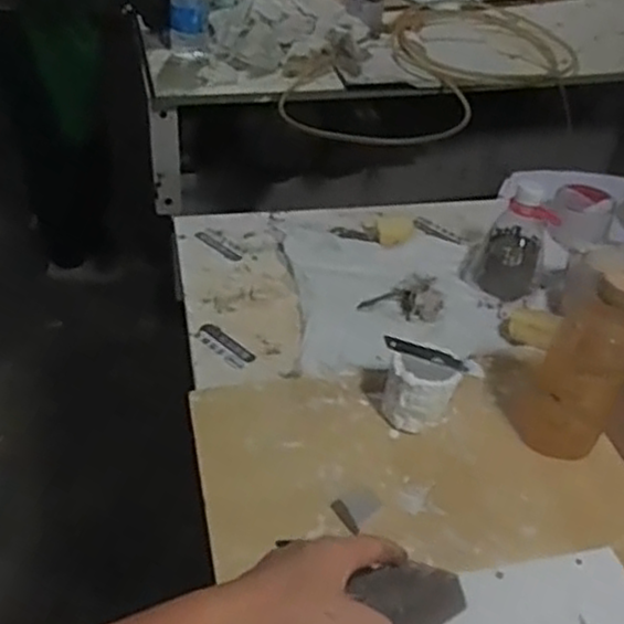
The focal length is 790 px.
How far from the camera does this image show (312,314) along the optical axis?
92.5cm

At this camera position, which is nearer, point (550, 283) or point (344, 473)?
point (344, 473)

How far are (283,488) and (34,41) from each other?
154.6cm

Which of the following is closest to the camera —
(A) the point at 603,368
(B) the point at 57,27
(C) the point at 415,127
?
(A) the point at 603,368

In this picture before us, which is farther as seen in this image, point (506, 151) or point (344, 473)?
point (506, 151)

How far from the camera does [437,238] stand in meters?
1.03

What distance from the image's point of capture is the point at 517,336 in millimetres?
905

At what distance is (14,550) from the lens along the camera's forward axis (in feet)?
6.06

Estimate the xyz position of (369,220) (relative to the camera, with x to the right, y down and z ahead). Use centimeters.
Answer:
(7.9, -12.7, 108.6)

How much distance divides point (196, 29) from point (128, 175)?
0.82 meters

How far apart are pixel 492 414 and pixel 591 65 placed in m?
1.08

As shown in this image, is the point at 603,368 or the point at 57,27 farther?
the point at 57,27

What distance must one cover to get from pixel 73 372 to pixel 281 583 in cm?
171.3

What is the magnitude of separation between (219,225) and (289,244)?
113 mm

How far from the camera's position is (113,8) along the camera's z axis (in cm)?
180.5

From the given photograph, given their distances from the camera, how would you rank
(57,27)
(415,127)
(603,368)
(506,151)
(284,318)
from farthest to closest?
(506,151)
(57,27)
(415,127)
(284,318)
(603,368)

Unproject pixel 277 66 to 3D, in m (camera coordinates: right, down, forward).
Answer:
(-0.064, -0.456, 1.453)

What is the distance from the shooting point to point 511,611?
1.819ft

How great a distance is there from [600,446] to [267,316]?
38.9cm

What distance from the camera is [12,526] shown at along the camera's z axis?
6.068ft

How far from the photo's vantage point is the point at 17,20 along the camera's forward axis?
5.918 feet

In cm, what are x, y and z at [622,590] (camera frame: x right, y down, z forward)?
(22.4, 20.1, 57.3)

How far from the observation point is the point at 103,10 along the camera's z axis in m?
1.80
